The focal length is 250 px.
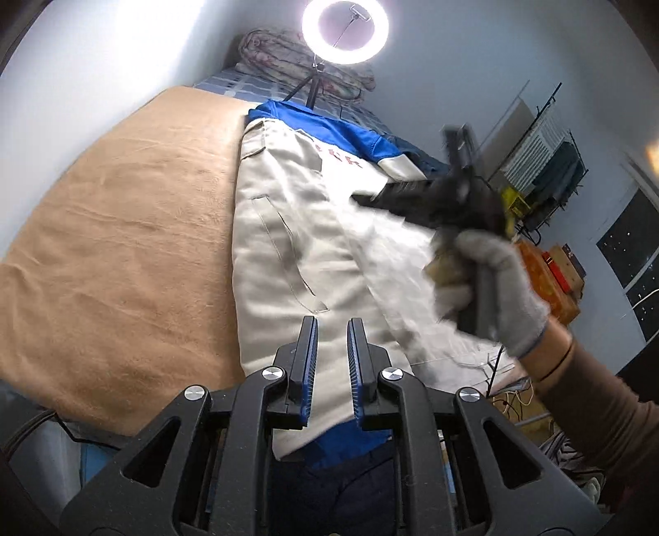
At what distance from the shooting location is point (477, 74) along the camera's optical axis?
1402 mm

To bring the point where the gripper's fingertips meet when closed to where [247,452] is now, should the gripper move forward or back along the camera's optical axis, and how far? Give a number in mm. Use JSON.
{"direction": "back", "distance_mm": 85}

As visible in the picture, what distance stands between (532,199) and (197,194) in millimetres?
2901

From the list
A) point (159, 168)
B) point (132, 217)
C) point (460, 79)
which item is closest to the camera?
point (132, 217)

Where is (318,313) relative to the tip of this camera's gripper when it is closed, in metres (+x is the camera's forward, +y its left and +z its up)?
(0.108, 0.011, -0.012)

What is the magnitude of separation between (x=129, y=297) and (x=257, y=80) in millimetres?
1120

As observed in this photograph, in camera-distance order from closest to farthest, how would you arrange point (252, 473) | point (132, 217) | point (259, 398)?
point (252, 473), point (259, 398), point (132, 217)

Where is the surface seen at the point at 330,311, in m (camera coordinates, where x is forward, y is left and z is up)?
(0.243, -0.001, -0.046)

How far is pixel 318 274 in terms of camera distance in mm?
268

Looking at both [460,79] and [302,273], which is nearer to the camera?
[302,273]

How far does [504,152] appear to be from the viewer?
2011 millimetres

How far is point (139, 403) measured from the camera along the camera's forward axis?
0.418ft

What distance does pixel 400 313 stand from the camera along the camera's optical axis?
0.987 ft

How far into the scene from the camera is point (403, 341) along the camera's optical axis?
26.8 centimetres

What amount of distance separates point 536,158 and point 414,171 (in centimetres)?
210.9

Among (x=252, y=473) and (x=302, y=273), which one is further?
(x=302, y=273)

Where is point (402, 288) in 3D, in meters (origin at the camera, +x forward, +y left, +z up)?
(0.339, -0.099, -0.034)

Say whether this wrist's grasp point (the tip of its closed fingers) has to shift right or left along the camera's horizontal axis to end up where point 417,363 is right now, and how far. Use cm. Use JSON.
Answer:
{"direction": "right", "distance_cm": 9.8}

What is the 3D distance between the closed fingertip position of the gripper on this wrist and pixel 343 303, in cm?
12.3

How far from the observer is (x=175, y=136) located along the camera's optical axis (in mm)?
340

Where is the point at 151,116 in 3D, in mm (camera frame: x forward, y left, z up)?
(343, 343, 283)

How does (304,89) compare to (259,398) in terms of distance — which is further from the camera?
(304,89)

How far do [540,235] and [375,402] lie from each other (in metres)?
3.64

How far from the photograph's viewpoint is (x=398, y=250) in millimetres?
399

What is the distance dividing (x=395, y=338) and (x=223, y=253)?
0.664 feet

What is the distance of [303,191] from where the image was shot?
1.161ft

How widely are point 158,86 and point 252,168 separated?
16.36 inches
